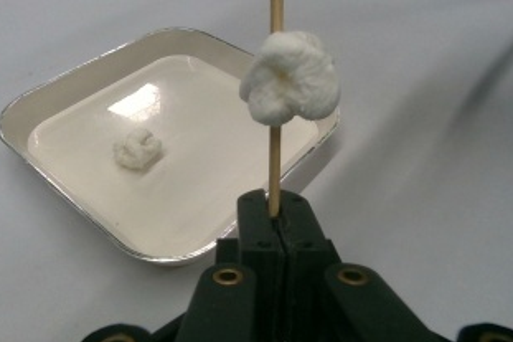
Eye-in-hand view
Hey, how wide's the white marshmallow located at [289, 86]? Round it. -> 2 cm.
